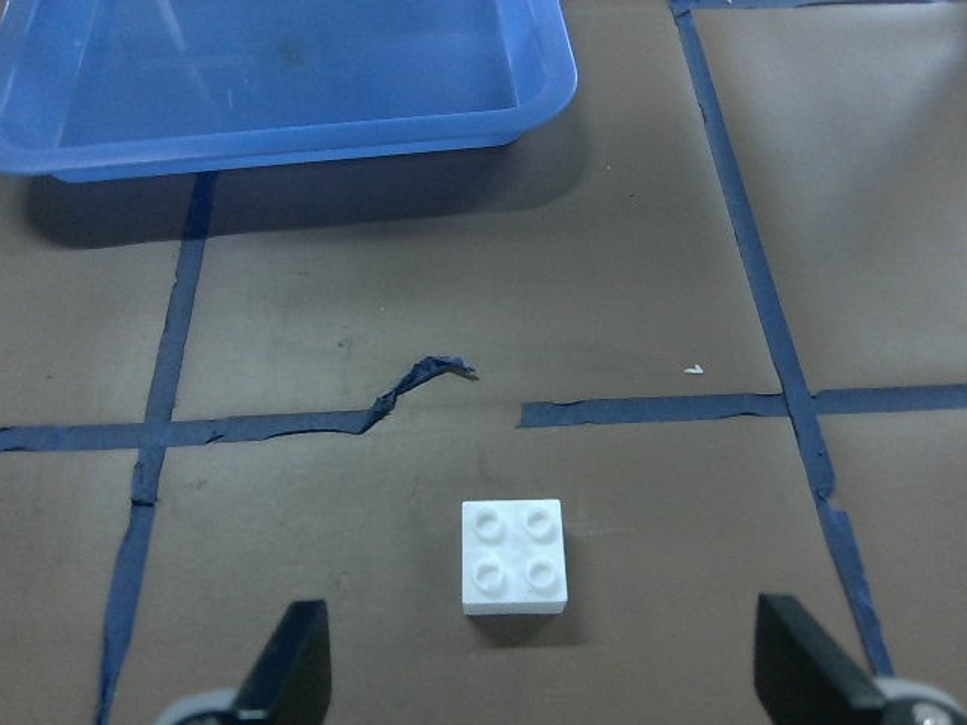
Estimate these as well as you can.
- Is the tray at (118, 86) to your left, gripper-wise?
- yes
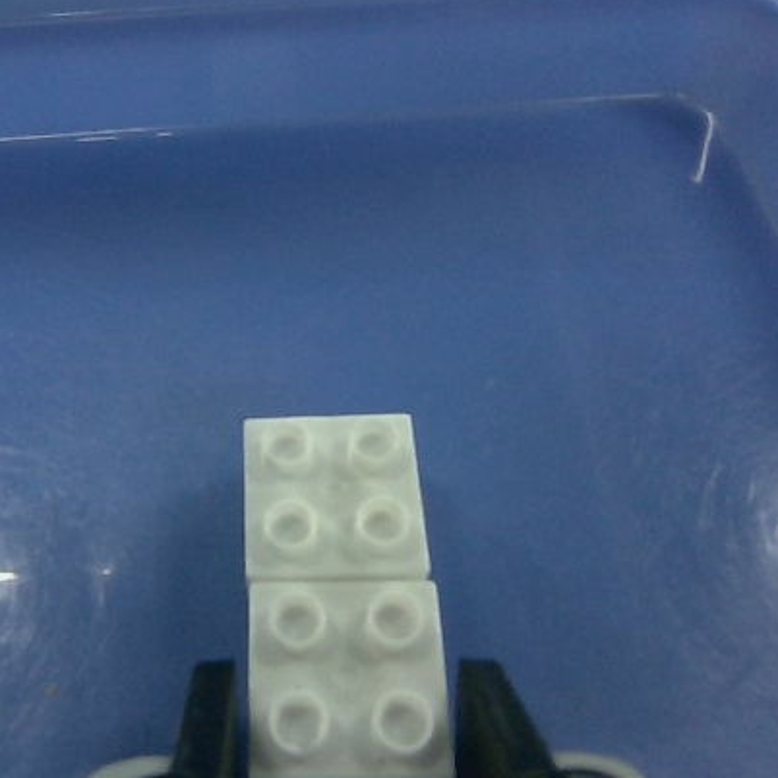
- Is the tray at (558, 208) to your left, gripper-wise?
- no
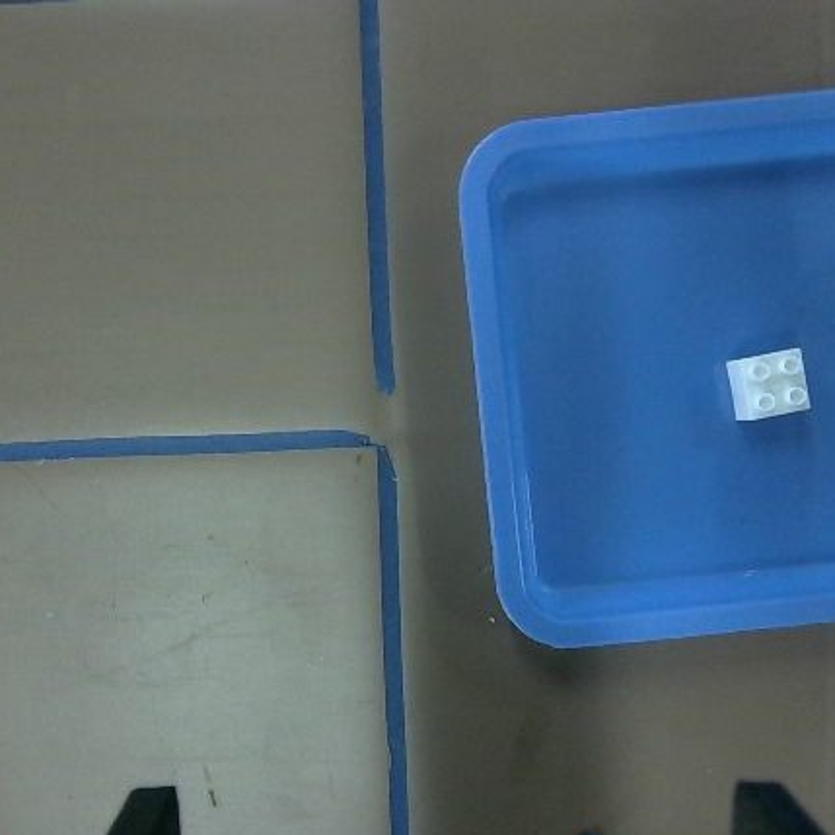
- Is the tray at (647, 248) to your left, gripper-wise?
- no
